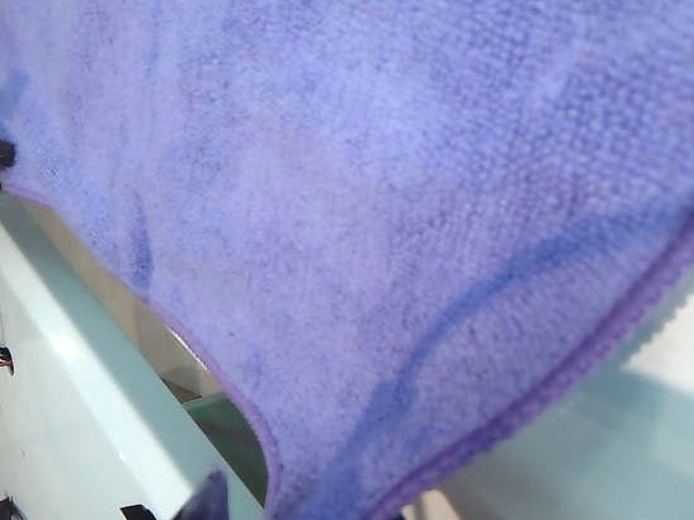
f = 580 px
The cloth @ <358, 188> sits 11.7 centimetres from the camera.
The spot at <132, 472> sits 26.6 centimetres from the camera.
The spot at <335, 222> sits 12.5 centimetres from the camera.
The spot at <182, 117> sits 16.5 centimetres from the camera.
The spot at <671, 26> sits 7.4 centimetres from the camera.
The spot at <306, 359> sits 14.1 centimetres from the camera.
